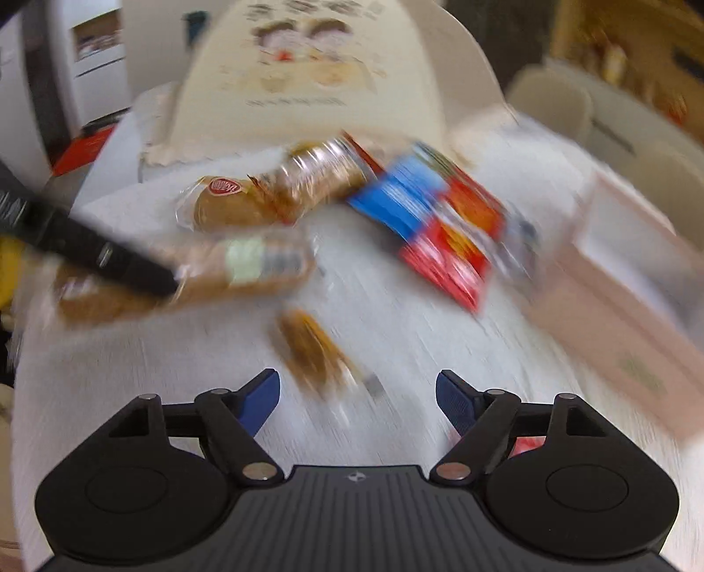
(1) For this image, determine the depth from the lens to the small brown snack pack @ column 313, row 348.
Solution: About 18.3 centimeters
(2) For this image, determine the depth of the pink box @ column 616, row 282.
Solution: About 15.6 centimeters
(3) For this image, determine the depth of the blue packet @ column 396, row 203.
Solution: About 24.1 centimeters
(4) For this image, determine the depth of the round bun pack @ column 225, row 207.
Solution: About 21.9 centimeters
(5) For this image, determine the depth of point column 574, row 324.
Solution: About 19.1 centimeters
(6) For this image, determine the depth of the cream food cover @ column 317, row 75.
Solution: About 31.9 centimeters
